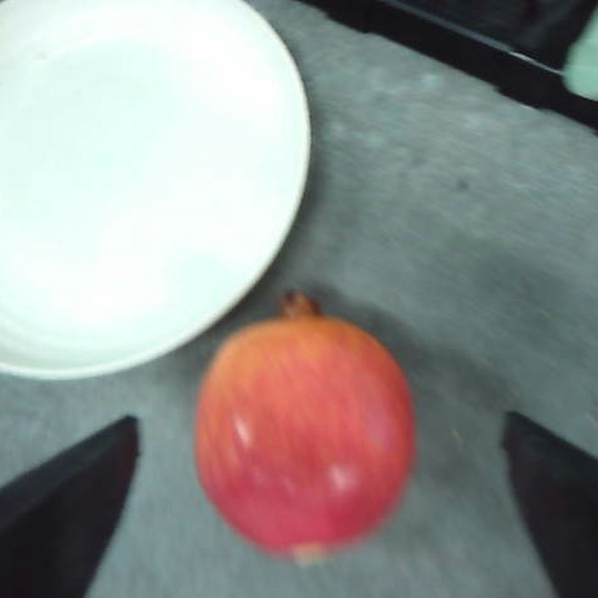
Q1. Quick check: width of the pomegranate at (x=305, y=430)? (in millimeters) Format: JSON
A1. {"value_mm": 73}

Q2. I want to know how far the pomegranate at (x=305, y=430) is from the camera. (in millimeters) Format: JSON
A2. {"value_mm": 163}

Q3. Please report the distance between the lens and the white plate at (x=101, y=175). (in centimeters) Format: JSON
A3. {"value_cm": 27}

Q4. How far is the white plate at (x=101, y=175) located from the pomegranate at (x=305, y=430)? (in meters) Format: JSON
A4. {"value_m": 0.18}

